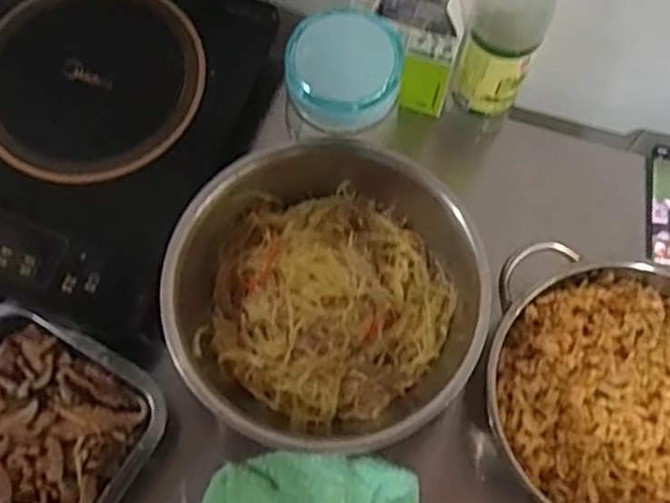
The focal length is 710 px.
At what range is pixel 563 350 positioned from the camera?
0.568 metres

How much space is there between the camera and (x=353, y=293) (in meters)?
0.569

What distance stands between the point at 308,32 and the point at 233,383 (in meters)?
0.297

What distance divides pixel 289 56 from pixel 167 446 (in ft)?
1.166

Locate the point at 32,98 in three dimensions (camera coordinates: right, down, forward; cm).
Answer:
(-27.8, -14.0, 65.0)

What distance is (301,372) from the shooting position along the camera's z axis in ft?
1.917

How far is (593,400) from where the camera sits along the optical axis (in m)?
0.548

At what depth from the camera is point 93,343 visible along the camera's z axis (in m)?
0.601

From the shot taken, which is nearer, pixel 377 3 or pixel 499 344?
pixel 499 344

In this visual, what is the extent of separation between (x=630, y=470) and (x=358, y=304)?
0.242 metres

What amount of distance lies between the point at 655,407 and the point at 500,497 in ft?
0.553

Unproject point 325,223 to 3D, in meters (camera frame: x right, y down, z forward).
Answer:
(-0.009, -0.025, 0.636)

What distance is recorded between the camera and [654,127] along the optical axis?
28.04 inches

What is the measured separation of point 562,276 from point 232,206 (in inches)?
11.16

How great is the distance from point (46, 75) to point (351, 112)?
0.293 m

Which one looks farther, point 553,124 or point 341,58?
point 553,124

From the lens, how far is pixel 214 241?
0.620 metres

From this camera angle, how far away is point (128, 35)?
2.186ft

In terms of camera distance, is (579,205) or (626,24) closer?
(626,24)

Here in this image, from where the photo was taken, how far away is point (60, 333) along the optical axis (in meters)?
0.601

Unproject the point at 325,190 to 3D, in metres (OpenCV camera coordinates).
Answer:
(-0.009, -0.055, 0.646)

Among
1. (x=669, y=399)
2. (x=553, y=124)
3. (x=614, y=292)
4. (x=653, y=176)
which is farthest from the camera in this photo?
(x=553, y=124)

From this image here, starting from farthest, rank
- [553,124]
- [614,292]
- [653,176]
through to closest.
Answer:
[553,124] → [653,176] → [614,292]
